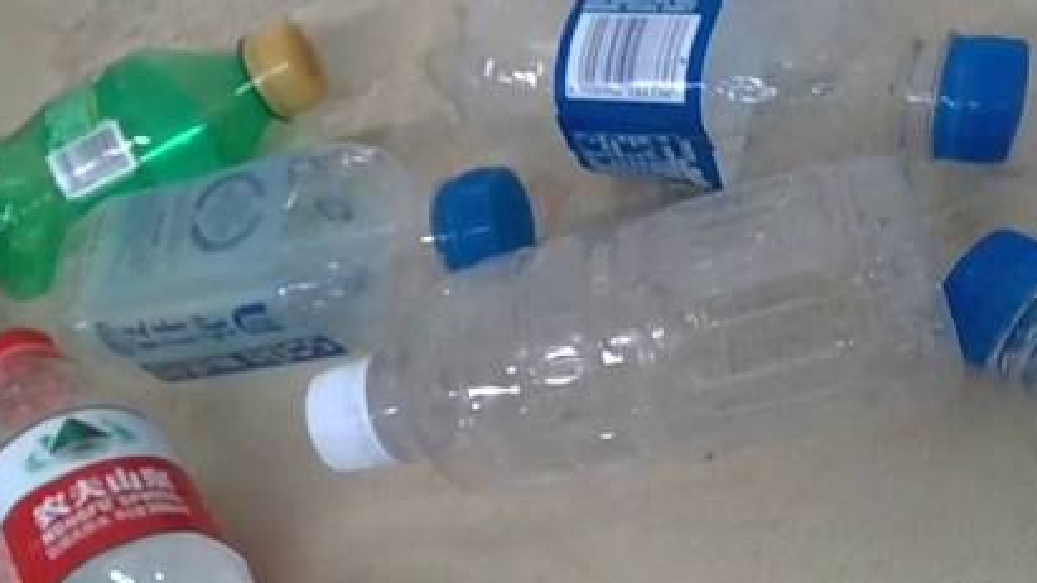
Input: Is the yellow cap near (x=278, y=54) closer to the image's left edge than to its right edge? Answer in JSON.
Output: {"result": "yes"}
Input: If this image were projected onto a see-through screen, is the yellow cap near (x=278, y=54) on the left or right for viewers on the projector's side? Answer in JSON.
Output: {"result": "left"}
